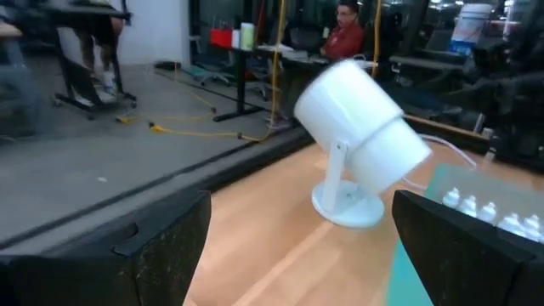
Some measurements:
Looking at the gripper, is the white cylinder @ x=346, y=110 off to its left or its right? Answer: right
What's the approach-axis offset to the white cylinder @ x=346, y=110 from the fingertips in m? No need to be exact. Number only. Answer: 0.22
